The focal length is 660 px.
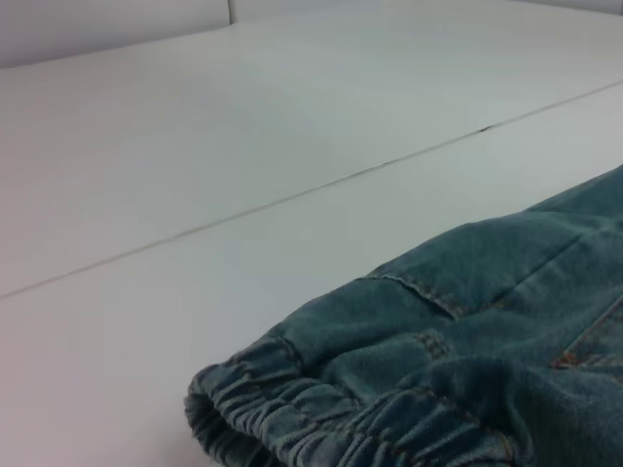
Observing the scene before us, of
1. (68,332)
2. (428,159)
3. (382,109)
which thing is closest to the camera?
(68,332)

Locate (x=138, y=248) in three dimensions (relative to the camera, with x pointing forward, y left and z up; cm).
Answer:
(42.4, 11.1, -0.9)

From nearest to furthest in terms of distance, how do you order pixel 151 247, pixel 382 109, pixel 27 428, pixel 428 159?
pixel 27 428 → pixel 151 247 → pixel 428 159 → pixel 382 109

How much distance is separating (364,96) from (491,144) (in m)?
0.173

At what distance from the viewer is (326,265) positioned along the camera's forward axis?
394 mm

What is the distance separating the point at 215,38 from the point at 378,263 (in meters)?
0.666

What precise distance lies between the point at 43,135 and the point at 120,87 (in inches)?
6.12

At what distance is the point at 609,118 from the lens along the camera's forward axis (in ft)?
1.944

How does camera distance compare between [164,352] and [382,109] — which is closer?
[164,352]

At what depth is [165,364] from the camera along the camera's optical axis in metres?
0.321

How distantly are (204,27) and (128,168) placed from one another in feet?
1.717

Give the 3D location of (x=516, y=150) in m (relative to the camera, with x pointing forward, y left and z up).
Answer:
(0.539, -0.165, 0.067)

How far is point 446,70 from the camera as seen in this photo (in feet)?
2.472

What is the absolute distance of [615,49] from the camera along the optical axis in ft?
2.618

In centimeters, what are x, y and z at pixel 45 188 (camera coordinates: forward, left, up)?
(51.4, 20.5, 3.5)

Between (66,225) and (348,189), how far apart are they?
0.200 m

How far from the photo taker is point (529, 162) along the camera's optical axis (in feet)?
1.693

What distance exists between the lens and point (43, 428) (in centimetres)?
28.8

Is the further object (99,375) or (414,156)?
(414,156)

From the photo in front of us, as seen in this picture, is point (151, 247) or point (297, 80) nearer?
point (151, 247)

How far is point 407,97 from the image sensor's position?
0.674 meters

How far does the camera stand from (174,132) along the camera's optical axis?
2.016ft

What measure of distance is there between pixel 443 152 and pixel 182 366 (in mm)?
307
